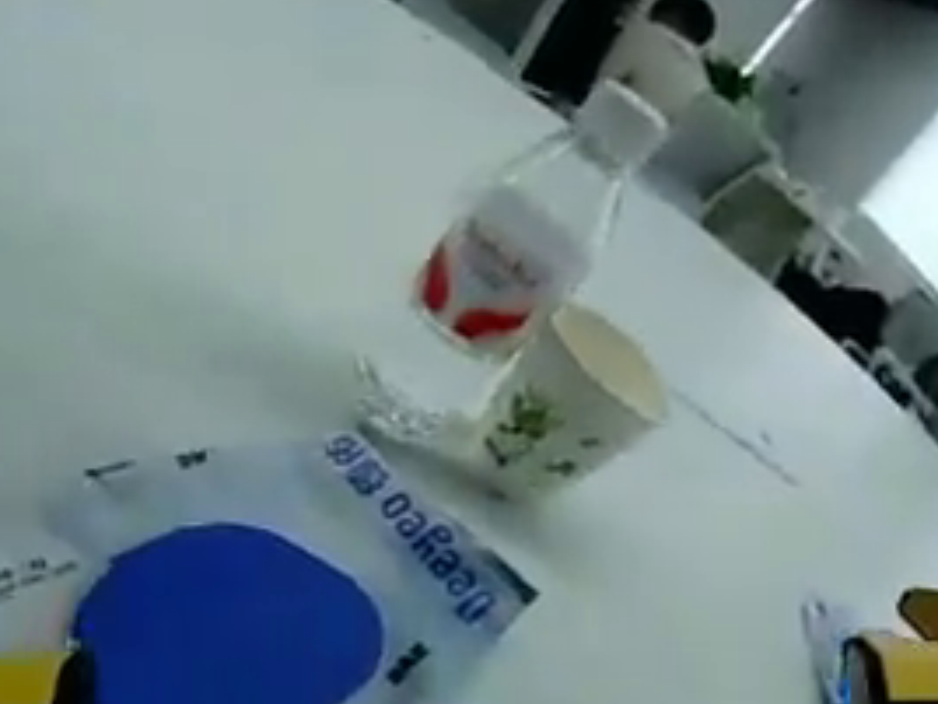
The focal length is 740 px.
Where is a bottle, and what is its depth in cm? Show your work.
Position in the image: (526, 243)
Edges: (457, 222), (556, 306)
Apparent span = sqrt((556 - 457)**2 + (306 - 222)**2) = 130 px
Actual span ~ 5.0 cm
Depth = focal length * actual span / apparent span = 740 * 5.0 / 130 = 28.5 cm
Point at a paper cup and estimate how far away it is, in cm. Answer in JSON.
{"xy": [579, 394], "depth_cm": 30.4}
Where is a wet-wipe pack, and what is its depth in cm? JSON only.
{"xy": [278, 604], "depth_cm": 21.7}
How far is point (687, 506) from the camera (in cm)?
44.5
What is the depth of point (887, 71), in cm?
442.8
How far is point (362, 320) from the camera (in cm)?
38.1
